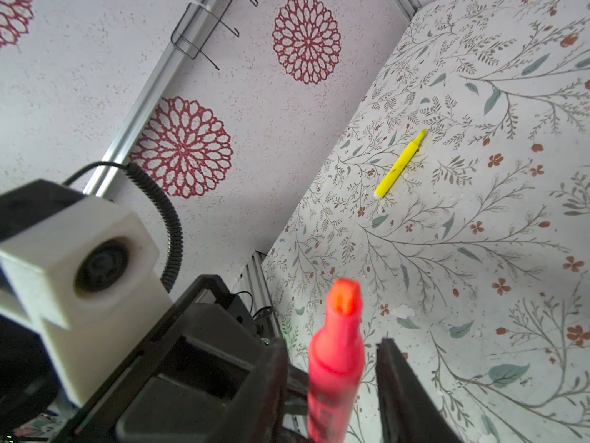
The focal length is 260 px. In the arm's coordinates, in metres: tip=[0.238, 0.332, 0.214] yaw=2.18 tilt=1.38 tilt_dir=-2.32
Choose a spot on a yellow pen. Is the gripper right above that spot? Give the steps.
Yellow pen: pixel (407, 155)
Spot straight below the gripper: (529, 422)
Offset right in the image ≈ -0.003 m
Offset up in the image ≈ 0.307 m
Image right, in the arm's axes = (cos(yaw), sin(yaw)) = (cos(2.18), sin(2.18)) = (-0.572, 0.820)
Image up, in the arm's axes = (-sin(yaw), cos(yaw)) = (-0.820, -0.572)
Move = offset right × image right + offset up × image up = -0.003 × (-0.572, 0.820) + 0.307 × (-0.820, -0.572) = (-0.250, -0.178) m
New position = tip + move = (0.238, 0.332) + (-0.250, -0.178) = (-0.012, 0.154) m
Length of the move = √((-0.250)² + (-0.178)²) = 0.307 m
Lined up (within 0.02 m)? 0.307 ≥ 0.02, so no
